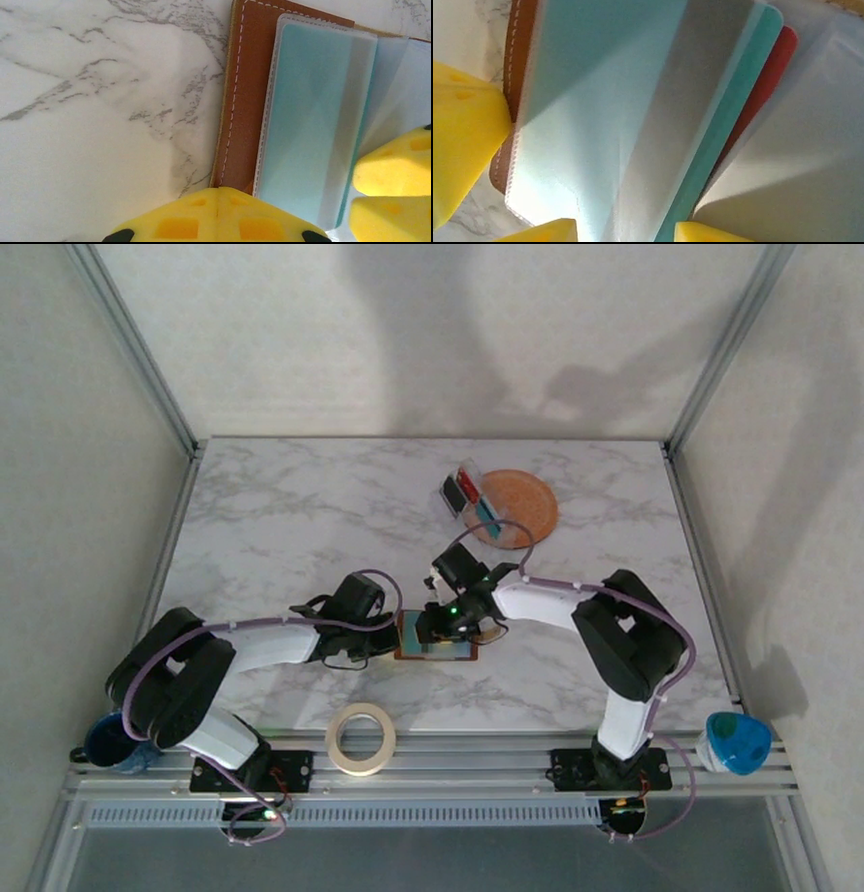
In the approach direction, what's the distance between the fingertips and the card holder at column 523, row 21?
A: 21 millimeters B: 11 millimeters C: 39 millimeters D: 6 millimeters
=> C
You're looking through the wrist camera. How would you move to aim straight at the teal credit card at column 709, row 138?
A: right: 18 millimeters; down: 28 millimeters B: right: 18 millimeters; up: 28 millimeters
=> B
Left or right: where is the red card at column 774, row 66 relative to the jaws?
A: right B: left
=> A
